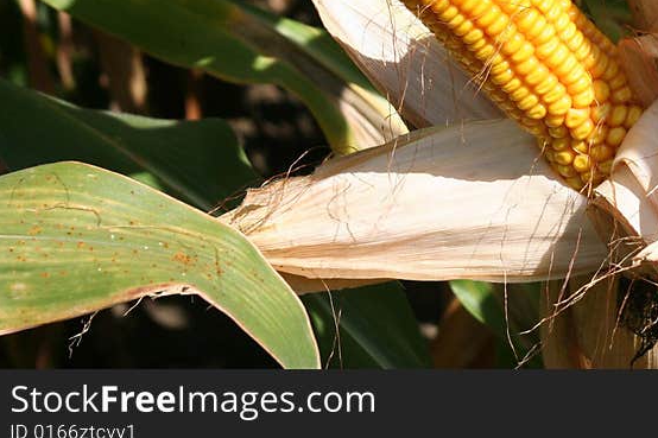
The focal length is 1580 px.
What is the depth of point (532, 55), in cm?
69.2
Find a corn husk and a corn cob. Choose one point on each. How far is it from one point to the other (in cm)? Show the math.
Corn husk: at (426, 213), depth ~ 73.4 cm
Corn cob: at (498, 21), depth ~ 68.2 cm
Difference in the image plane ~ 9.4 cm
Depth difference = 73.4 - 68.2 = 5.2 cm
Distance = sqrt(difference in the image plane**2 + depth difference**2) = sqrt(9.4**2 + 5.2**2) = 10.7 cm
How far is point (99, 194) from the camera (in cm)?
66.7
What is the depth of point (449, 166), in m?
0.74
